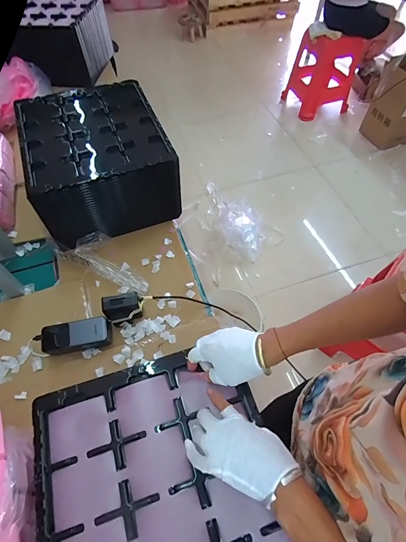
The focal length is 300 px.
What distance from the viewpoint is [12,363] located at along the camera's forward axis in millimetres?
653

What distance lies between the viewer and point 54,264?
79.5 centimetres

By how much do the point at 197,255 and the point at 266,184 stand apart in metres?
0.761

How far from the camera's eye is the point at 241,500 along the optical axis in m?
0.424

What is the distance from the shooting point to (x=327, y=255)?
6.512 ft

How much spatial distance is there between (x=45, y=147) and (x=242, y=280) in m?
1.185

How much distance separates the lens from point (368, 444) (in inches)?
10.66

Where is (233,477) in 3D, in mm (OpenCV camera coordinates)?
(40, 271, 398)

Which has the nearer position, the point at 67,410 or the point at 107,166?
the point at 67,410

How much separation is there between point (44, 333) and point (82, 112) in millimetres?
582

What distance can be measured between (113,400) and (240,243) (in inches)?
50.80

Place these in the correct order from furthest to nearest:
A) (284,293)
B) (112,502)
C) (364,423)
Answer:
(284,293), (112,502), (364,423)

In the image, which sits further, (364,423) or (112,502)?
(112,502)

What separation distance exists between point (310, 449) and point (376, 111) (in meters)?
2.628

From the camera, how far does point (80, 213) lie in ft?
2.364

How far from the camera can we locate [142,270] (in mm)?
777

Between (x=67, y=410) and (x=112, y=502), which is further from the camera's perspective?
(x=67, y=410)

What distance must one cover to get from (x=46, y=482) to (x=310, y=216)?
6.569 feet

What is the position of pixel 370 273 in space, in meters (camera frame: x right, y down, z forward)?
(0.987, 0.017, 1.790)

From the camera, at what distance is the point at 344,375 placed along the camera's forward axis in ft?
1.569

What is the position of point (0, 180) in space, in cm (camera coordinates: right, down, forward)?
(-58.1, -25.9, 87.2)

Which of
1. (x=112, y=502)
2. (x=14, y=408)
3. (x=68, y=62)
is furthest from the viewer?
(x=68, y=62)

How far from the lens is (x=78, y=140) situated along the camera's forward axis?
750 mm
